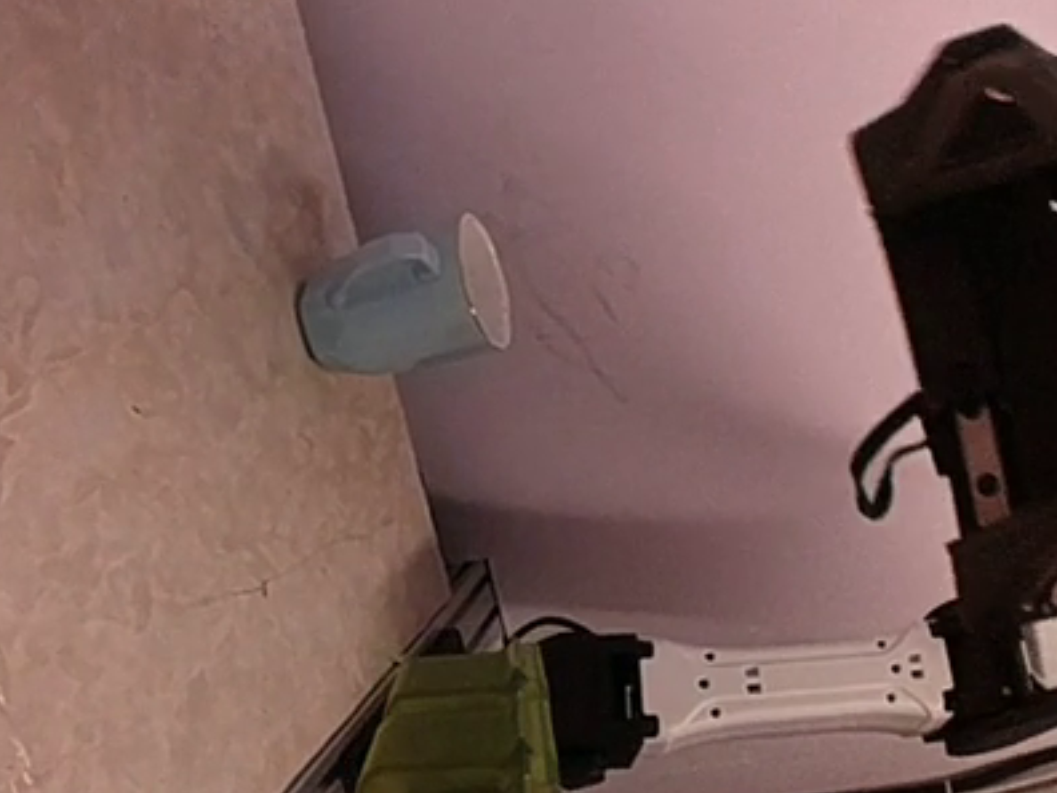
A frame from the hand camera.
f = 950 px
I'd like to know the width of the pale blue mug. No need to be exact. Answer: 8 centimetres
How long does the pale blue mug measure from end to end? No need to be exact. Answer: 13 centimetres
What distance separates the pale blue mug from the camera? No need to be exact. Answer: 52 centimetres
